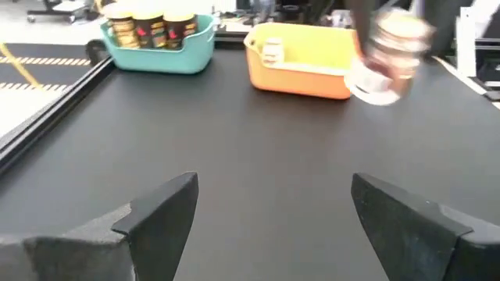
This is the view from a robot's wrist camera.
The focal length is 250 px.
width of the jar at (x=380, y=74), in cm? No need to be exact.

around 4 cm

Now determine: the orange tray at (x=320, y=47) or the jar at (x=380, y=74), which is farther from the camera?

the orange tray

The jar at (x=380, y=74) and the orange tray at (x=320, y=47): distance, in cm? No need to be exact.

around 36 cm

